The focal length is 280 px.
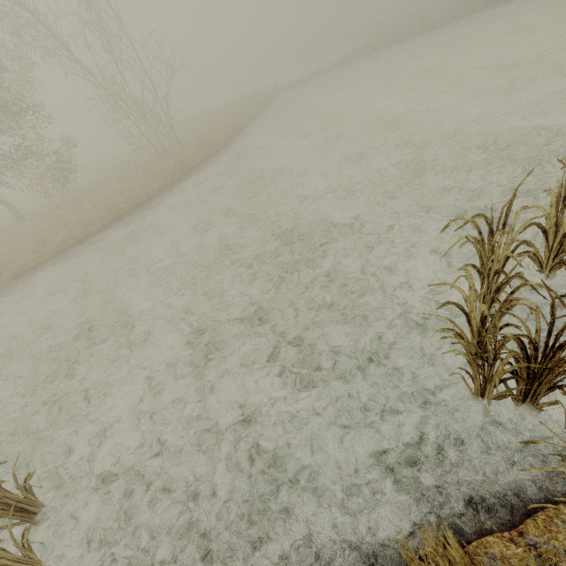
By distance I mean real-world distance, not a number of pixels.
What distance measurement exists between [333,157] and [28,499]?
417 inches

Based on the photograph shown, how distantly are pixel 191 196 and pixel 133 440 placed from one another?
9.85 meters

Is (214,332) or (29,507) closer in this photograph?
(29,507)

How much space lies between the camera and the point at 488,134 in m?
7.30

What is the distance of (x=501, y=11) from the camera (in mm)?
20516

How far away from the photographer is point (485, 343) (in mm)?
2891

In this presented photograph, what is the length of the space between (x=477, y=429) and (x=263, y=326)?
121 inches

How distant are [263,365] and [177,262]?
4.73 m

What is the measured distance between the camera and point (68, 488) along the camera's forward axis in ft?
12.4

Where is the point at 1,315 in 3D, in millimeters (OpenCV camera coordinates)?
(-9004, 1032, 9047)

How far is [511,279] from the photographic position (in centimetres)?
226

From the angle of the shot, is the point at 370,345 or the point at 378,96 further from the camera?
the point at 378,96

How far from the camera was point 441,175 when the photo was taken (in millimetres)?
6543

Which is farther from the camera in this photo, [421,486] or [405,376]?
[405,376]

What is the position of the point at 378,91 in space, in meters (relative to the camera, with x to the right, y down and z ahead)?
(5.20, -10.38, 15.34)

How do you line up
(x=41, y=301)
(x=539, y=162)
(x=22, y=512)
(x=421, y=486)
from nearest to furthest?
(x=421, y=486) → (x=22, y=512) → (x=539, y=162) → (x=41, y=301)

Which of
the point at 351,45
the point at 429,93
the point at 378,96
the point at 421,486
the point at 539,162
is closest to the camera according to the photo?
the point at 421,486

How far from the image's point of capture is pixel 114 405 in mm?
4609

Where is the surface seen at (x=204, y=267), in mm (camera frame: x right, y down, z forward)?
(-1938, -383, 7008)

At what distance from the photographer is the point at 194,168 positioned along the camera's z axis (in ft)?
50.6

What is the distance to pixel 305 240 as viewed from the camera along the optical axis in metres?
6.38

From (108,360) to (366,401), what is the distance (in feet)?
16.2

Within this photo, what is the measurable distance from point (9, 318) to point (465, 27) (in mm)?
31936
